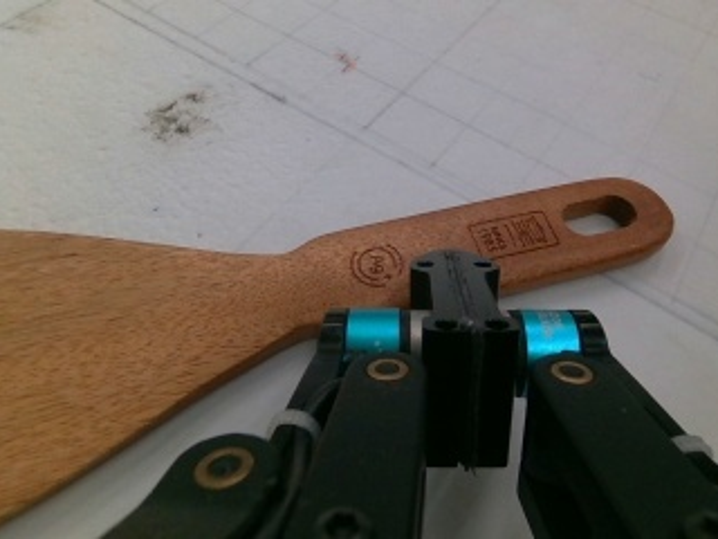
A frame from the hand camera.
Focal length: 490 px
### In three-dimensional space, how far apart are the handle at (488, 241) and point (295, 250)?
2 inches

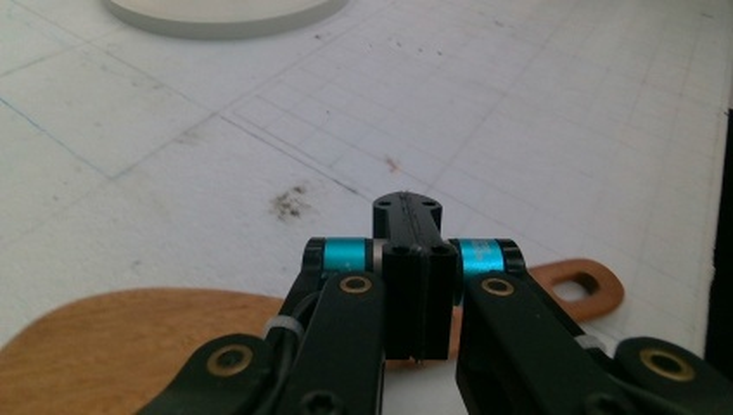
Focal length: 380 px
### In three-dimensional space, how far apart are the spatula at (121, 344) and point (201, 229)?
2 inches

